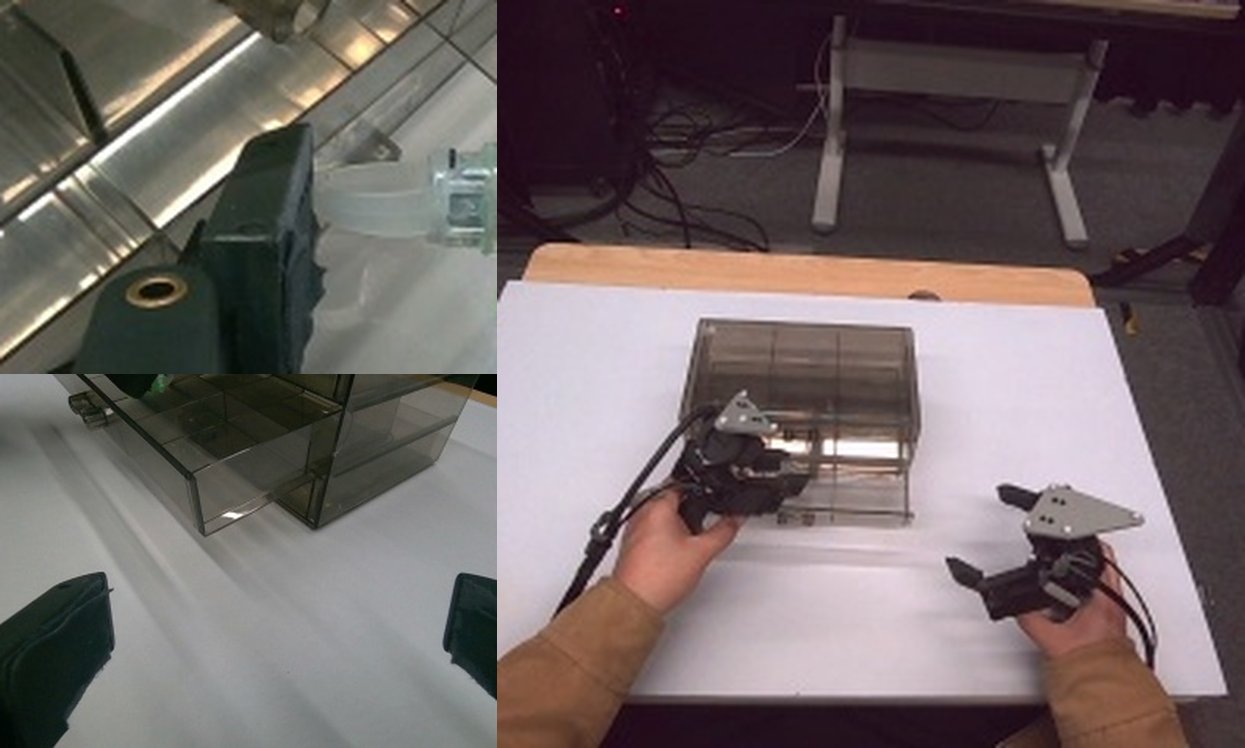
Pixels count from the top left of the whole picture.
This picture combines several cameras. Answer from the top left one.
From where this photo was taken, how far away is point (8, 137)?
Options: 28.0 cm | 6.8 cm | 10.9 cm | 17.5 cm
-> 17.5 cm
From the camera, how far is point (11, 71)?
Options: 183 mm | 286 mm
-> 183 mm
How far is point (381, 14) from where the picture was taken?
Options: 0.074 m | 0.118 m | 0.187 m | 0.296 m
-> 0.187 m
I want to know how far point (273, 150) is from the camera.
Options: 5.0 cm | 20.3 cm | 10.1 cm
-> 10.1 cm
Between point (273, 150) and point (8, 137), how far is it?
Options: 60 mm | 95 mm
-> 95 mm
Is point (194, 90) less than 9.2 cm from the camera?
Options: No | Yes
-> No
